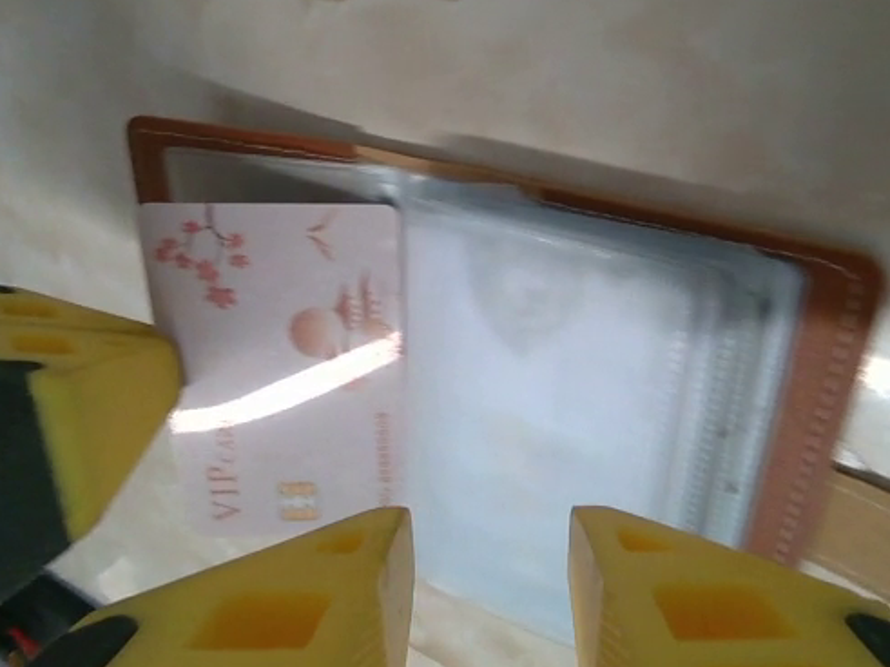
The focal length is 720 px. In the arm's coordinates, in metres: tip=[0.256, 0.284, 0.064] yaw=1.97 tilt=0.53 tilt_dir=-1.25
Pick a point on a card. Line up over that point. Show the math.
Card: pixel (276, 298)
Spot straight below the gripper: (619, 376)
Gap right in the picture ~ -0.069 m
Gap up in the picture ~ 0.005 m
Picture right, in the arm's axes = (cos(yaw), sin(yaw)) = (cos(1.97), sin(1.97)) = (-0.389, 0.921)
Picture up, in the arm's axes = (-sin(yaw), cos(yaw)) = (-0.921, -0.389)
Move = gap right * picture right + gap up * picture up = -0.069 * (-0.389, 0.921) + 0.005 * (-0.921, -0.389) = (0.022, -0.065) m
New position = tip + move = (0.256, 0.284) + (0.022, -0.065) = (0.278, 0.219) m
Distance to move = sqrt(0.022**2 + (-0.065)**2) = 0.069 m
Lined up before the move (within 0.02 m)? 0.069 >= 0.02, so no
